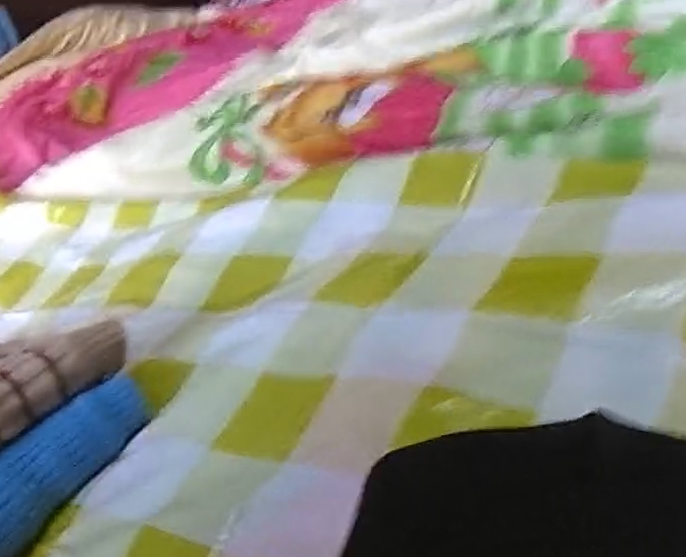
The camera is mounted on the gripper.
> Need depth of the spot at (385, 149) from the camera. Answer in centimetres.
Looks like 59.6 centimetres.
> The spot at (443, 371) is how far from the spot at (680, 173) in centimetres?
It's about 19.6 centimetres.
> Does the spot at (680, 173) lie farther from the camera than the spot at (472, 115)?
no
